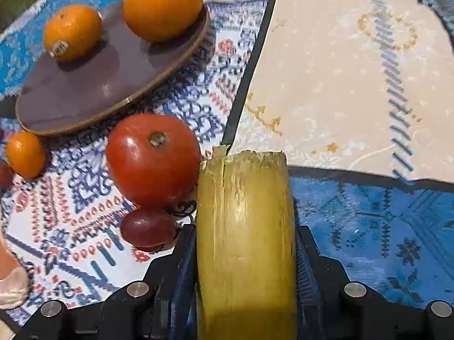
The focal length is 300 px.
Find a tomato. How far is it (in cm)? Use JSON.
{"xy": [152, 152], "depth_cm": 13.1}
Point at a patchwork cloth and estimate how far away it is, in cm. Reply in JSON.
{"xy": [342, 55], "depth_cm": 20.1}
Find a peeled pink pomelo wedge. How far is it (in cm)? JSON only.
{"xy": [2, 275], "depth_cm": 11.9}
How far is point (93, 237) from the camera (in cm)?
14.4
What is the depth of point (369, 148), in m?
0.16
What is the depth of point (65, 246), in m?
0.14
